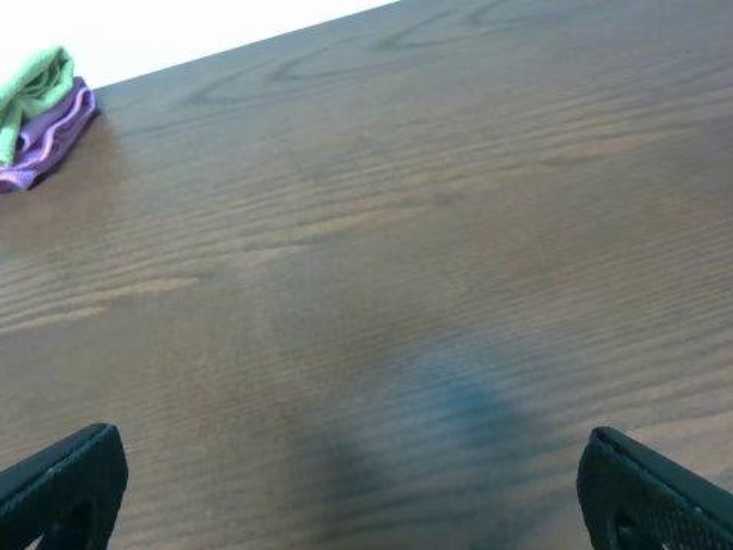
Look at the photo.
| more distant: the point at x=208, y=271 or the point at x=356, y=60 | point at x=356, y=60 |
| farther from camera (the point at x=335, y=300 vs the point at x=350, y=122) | point at x=350, y=122 |
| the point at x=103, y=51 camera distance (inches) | 21 |
